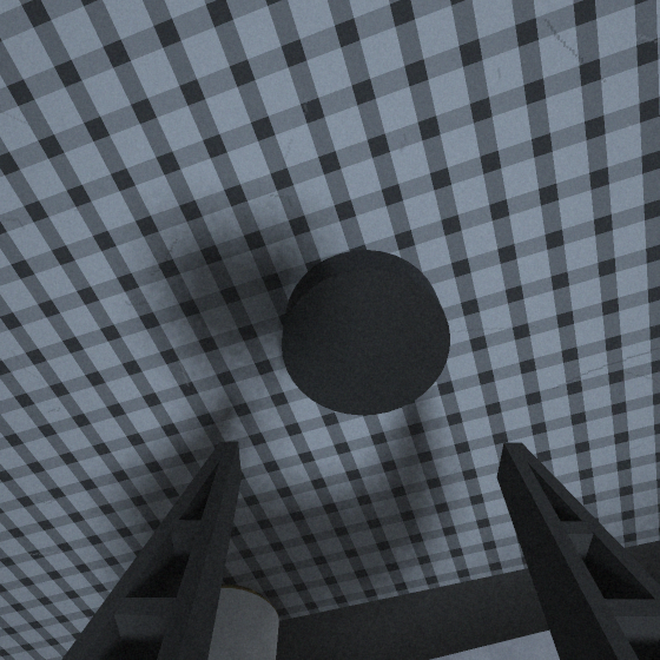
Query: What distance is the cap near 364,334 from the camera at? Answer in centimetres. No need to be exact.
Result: Roughly 17 cm.
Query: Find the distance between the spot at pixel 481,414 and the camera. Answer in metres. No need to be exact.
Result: Roughly 0.21 m.
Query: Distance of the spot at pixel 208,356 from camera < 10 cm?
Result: No.
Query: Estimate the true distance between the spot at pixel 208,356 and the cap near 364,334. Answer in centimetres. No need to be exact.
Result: Roughly 6 cm.
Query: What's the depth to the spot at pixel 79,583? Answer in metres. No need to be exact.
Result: Roughly 0.26 m.
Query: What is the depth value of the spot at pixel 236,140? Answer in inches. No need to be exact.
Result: Roughly 6 in.
